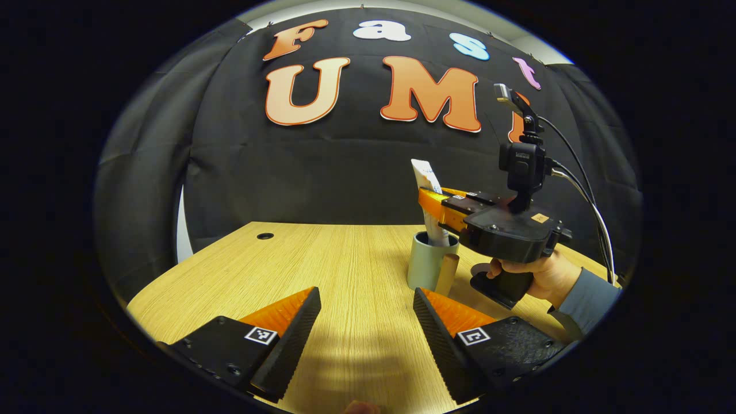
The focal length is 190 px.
Query: The desk at (322, 270): how much farther than the cup at (426, 265)?
Result: 94 millimetres
Query: Where along the depth axis is point (453, 309), counting from the camera?
Result: 101 millimetres
Query: What is the true 3D distance from the desk at (322, 270) to the cup at (426, 265)?
Result: 229 millimetres
